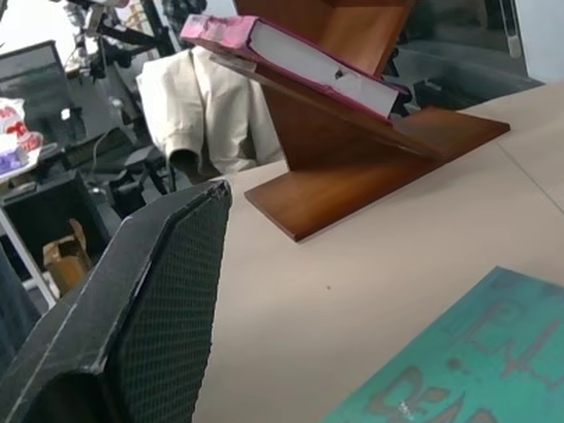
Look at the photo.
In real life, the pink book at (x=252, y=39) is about 22 centimeters long.
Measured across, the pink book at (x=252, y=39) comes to 3 centimeters.
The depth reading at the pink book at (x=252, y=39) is 45 centimeters.
